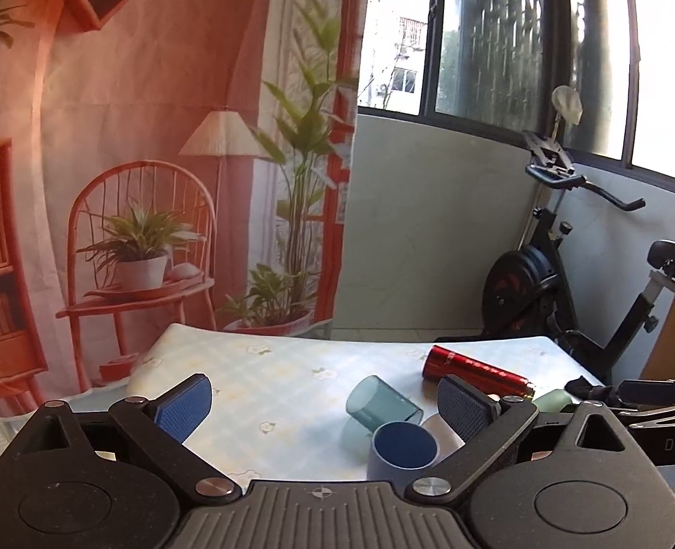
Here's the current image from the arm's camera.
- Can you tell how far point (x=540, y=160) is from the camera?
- 1178 mm
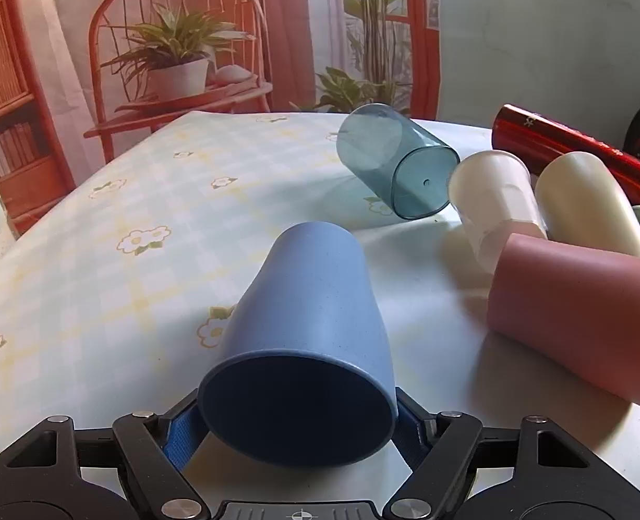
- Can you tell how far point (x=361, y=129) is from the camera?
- 300 mm
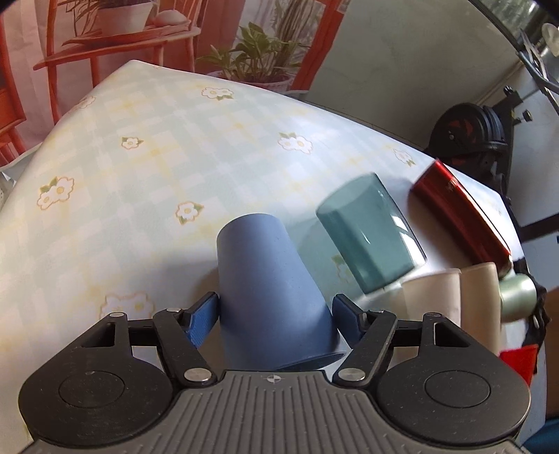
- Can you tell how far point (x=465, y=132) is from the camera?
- 919 mm
